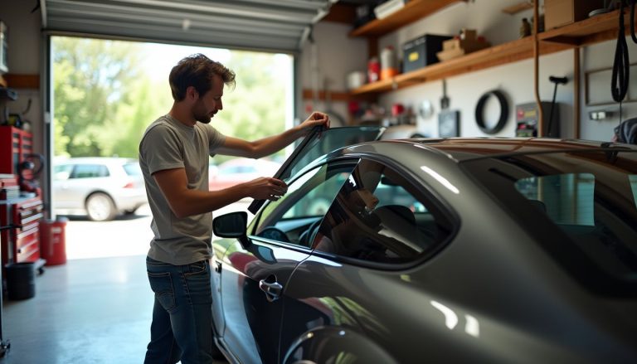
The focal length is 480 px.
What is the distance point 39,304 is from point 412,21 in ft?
16.9

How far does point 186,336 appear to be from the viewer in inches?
67.1

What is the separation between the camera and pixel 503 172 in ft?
3.62

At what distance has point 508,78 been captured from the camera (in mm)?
4691

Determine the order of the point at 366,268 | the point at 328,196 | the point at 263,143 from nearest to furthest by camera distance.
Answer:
the point at 366,268, the point at 263,143, the point at 328,196

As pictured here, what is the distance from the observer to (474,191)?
1.03 meters

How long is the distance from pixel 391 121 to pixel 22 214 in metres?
4.29

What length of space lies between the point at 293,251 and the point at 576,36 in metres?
3.38

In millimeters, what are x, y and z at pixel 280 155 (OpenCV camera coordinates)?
(-1245, -876, 15867)

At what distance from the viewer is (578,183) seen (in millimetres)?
1741

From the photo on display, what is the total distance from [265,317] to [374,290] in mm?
587

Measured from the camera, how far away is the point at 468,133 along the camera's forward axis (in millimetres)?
5262

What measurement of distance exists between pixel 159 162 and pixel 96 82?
1964 cm

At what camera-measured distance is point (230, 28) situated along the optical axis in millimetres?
5984

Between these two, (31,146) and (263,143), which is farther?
(31,146)

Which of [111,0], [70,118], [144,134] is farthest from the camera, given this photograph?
[70,118]

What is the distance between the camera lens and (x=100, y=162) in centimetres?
873

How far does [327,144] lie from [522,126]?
7.14ft

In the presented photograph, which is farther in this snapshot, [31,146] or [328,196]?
[328,196]

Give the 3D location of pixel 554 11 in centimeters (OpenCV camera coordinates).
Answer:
(177, -128, 360)

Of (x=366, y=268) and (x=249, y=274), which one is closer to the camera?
(x=366, y=268)

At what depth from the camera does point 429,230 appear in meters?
1.23

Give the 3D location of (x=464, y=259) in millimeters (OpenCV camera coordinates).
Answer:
(295, 158, 976)
